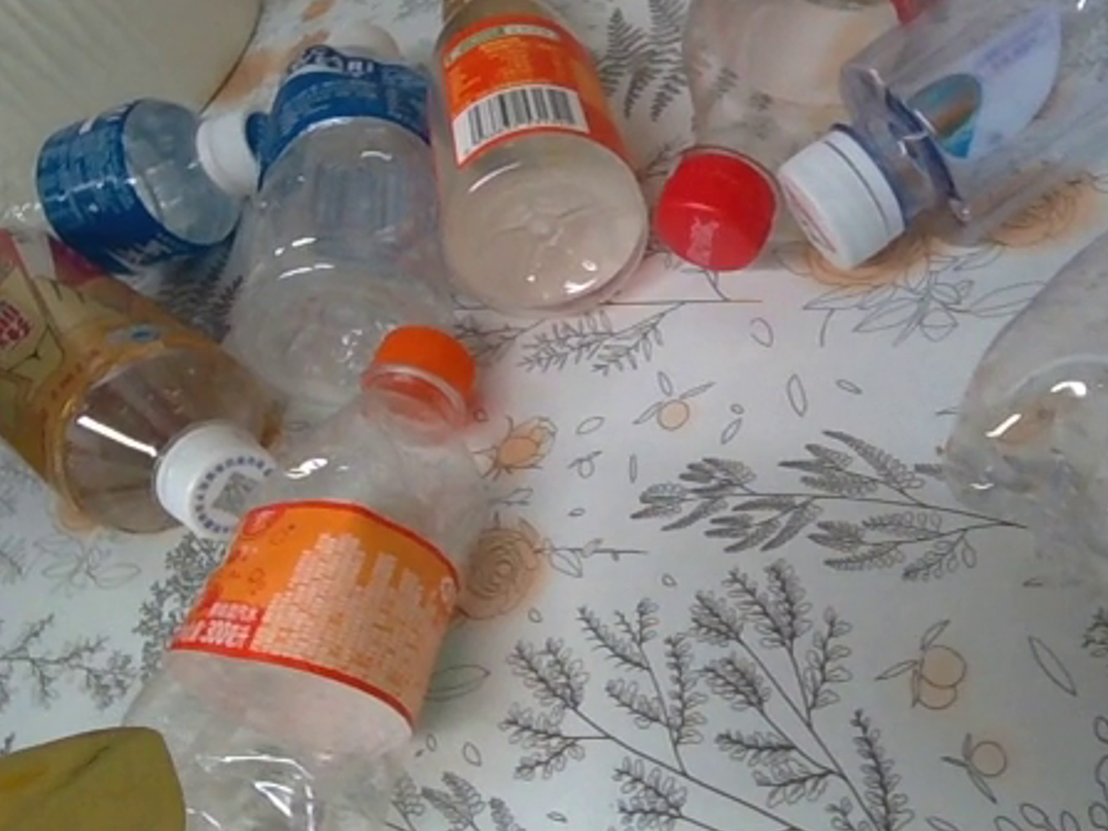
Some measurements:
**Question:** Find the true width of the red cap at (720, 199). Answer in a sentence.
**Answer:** The breadth of the red cap at (720, 199) is about 2.8 centimetres.

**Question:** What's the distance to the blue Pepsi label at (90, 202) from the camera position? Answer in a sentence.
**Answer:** The camera sees the blue Pepsi label at (90, 202) at a depth of 36.9 centimetres.

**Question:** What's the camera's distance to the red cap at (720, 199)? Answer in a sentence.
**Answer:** The camera is separated from the red cap at (720, 199) by 24.5 centimetres.

